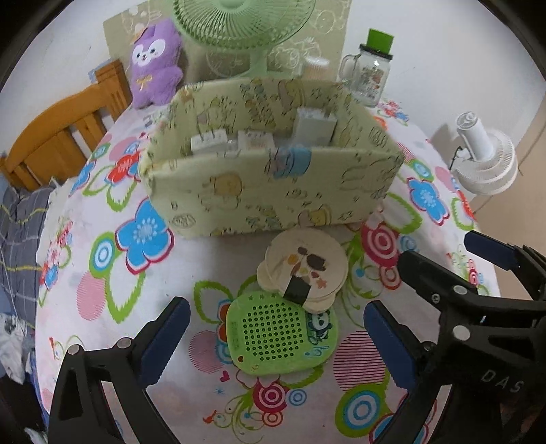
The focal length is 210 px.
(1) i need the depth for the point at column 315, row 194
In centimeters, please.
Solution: ~15.3 centimeters
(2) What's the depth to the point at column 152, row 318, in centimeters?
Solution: ~15.9 centimeters
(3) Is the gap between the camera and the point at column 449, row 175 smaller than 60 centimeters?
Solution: Yes
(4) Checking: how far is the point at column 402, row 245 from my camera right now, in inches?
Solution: ~8.1 inches
